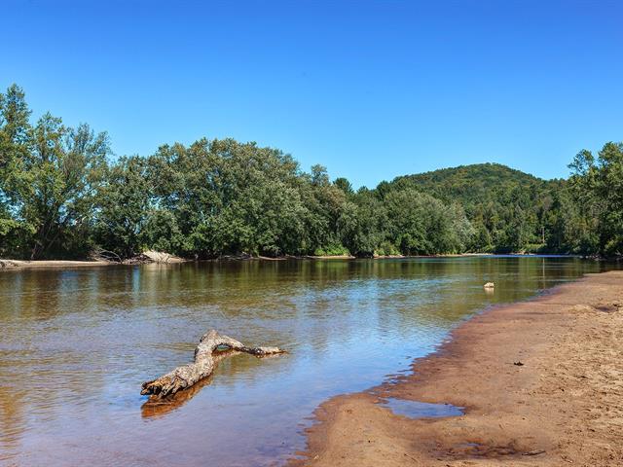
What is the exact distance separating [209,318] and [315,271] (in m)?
33.2

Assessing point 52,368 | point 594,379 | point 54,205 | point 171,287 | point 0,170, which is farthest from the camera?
point 54,205

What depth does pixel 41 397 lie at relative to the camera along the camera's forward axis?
10102 millimetres

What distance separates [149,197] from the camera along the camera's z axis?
7588 cm

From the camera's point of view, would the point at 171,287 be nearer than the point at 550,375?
No

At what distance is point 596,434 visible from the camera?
24.1 feet

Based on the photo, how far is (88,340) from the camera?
16.2m

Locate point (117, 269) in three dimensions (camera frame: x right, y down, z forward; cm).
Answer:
(-2154, 405, 5653)

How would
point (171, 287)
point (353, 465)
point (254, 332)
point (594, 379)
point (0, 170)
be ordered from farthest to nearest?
point (0, 170) → point (171, 287) → point (254, 332) → point (594, 379) → point (353, 465)

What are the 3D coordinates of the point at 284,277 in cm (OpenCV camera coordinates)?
(-234, 387, 4453)

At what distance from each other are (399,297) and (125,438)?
882 inches

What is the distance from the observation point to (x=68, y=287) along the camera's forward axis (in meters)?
33.9

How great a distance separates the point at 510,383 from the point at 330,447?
5.05 metres

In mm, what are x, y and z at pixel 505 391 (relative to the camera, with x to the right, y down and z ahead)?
(3868, 3150, 10148)

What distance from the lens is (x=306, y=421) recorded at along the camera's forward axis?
873 cm

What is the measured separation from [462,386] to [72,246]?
71.3 meters

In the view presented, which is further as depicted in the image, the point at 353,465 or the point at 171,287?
the point at 171,287

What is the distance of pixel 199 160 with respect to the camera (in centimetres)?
7831

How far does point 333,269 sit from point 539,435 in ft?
166

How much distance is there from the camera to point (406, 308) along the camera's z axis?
2392 cm

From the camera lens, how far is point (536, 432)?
772 centimetres

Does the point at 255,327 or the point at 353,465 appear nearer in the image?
the point at 353,465

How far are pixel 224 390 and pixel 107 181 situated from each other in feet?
225
